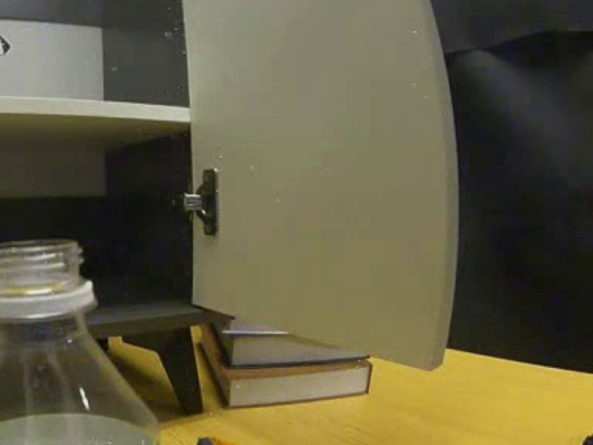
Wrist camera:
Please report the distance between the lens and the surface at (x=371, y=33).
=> roughly 28.8 cm
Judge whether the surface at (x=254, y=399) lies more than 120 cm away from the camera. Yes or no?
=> no
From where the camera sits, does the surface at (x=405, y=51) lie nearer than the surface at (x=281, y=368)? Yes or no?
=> yes
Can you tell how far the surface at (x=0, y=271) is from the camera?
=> roughly 10.3 cm
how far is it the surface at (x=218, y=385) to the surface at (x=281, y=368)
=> roughly 8.2 cm
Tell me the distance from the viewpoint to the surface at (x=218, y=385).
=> roughly 55.1 cm
